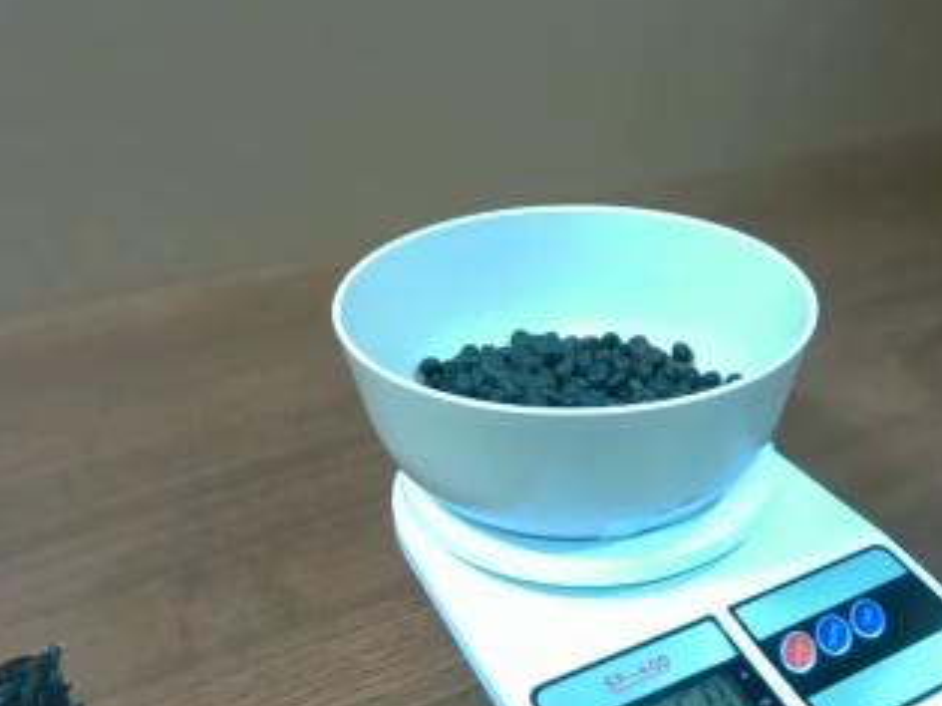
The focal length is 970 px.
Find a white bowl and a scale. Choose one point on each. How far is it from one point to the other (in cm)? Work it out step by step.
White bowl: pixel (578, 474), depth ≈ 28.5 cm
Scale: pixel (722, 656), depth ≈ 30.0 cm
Difference across the image ≈ 7.3 cm
Depth difference = 30.0 - 28.5 = 1.5 cm
Straight-line distance = sqrt(difference across the image^2 + depth difference^2) = sqrt(7.3^2 + 1.5^2) = 7.5 cm
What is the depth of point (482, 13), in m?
0.623
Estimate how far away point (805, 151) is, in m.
0.802
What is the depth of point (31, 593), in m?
0.361
